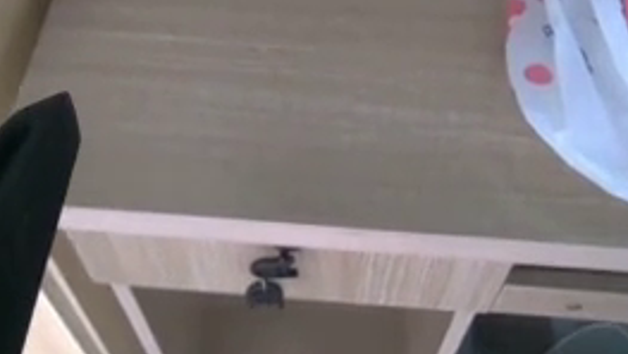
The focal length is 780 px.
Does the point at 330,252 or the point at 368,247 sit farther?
the point at 330,252

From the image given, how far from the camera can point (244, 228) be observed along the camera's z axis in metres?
0.446

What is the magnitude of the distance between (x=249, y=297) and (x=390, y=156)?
5.16 inches

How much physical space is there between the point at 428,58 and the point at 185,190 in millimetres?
177

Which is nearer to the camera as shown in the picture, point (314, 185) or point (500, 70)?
point (314, 185)

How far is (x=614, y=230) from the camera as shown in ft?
1.455

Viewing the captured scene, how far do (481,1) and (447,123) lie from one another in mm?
108

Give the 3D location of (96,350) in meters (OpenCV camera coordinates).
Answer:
(-0.224, 0.178, 0.815)

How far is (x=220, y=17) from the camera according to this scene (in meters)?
0.521

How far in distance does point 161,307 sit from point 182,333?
0.136m

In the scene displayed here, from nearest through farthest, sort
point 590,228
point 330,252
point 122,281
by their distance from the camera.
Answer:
point 590,228 < point 330,252 < point 122,281

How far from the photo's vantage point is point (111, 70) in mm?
494

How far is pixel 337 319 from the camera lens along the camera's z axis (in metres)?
1.042

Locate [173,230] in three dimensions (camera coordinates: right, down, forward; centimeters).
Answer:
(-8.1, 3.1, 45.4)

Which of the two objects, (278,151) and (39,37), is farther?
(39,37)

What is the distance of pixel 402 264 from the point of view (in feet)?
1.680

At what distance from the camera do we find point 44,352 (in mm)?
813

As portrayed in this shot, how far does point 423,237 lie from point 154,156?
162 millimetres

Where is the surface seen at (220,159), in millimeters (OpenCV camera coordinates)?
(-55, -10, 462)

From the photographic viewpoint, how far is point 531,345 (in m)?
1.140

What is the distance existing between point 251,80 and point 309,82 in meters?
0.036

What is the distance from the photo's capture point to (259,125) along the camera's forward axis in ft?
1.557

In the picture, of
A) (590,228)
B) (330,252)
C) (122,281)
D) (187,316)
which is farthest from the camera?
(187,316)
